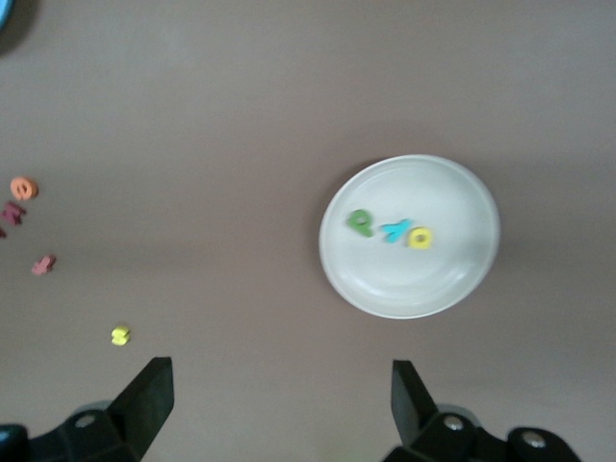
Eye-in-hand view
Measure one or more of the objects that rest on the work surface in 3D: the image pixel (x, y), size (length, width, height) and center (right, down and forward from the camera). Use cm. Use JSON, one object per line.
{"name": "white plate", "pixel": [407, 236], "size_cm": [19.6, 19.1, 2.3], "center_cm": [11.5, 1.0, 43.4]}

